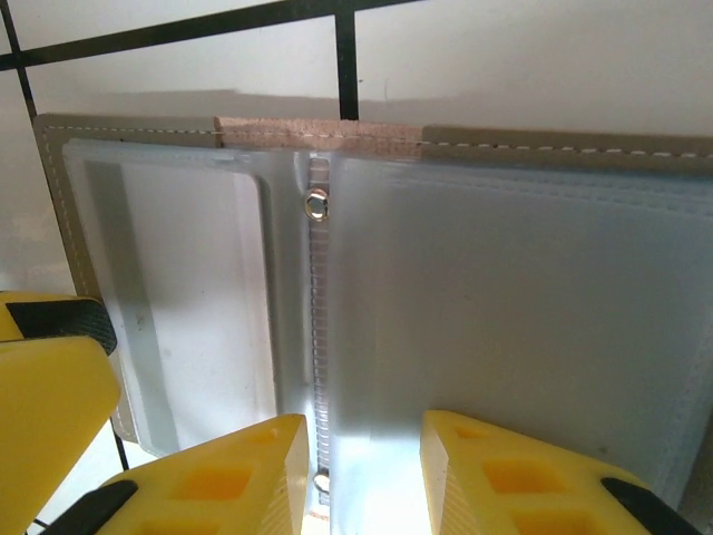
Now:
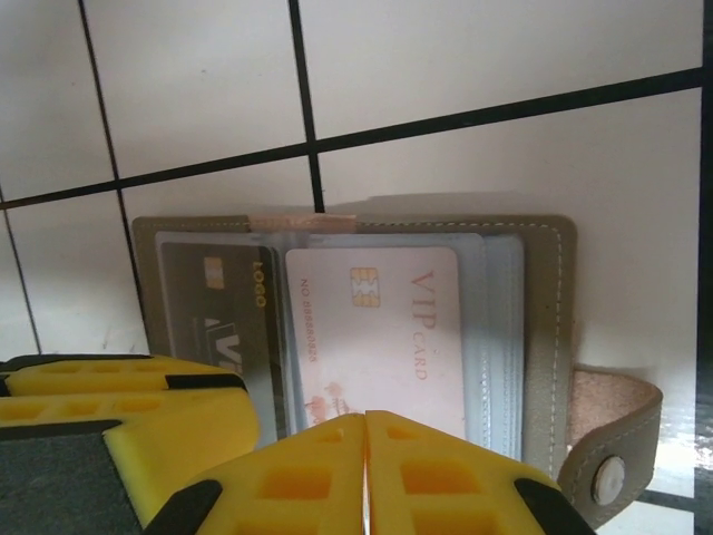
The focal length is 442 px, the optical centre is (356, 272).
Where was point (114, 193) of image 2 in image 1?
[15, 74]
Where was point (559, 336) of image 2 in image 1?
out of view
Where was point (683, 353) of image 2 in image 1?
out of view
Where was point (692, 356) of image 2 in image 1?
out of view
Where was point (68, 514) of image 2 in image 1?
out of view
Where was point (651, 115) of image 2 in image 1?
out of view
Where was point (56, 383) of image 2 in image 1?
out of view
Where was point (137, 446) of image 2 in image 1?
out of view
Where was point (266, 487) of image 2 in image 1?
on the gripper
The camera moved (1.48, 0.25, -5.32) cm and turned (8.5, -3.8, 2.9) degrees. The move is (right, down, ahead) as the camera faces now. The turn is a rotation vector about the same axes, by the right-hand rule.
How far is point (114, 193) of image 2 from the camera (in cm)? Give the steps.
In image 1: (15, 74)
Lens distortion: small
Without the rotation = (15, 74) rotated by (-8.5, 3.8, -2.9) degrees = (67, 170)
Disparity in x = 67 − 114 = -47 px
Pixels from centre = 67 − 356 = -289 px
Depth = (focal length × move right − pixels from centre × move ahead) / disparity = (442 × 1.48 − (-289) × (-5.32)) / (-47) = (654.16 − 1537.48) / (-47) = -883.32 / (-47) = 18.8 cm
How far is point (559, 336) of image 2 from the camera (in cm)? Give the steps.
In image 1: out of view, so can't triangulate
Depth by eye ≈ 10.9 cm
